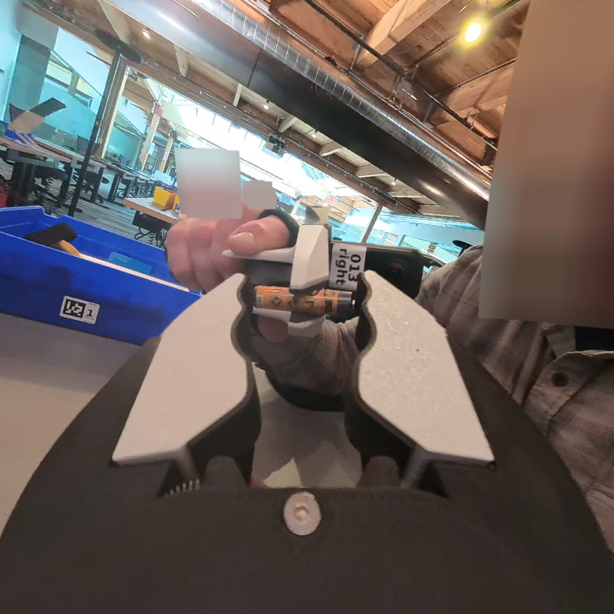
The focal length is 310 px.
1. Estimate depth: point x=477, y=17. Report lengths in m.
Approximately 2.825 metres
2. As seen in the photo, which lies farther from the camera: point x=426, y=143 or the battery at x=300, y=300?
Point x=426, y=143
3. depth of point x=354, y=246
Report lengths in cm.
Approximately 26.5 centimetres
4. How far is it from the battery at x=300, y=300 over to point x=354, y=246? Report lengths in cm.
Approximately 15.1 centimetres
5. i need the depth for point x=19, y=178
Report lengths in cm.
Approximately 314.6 centimetres
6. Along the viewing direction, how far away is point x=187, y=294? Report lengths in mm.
Approximately 423 millimetres
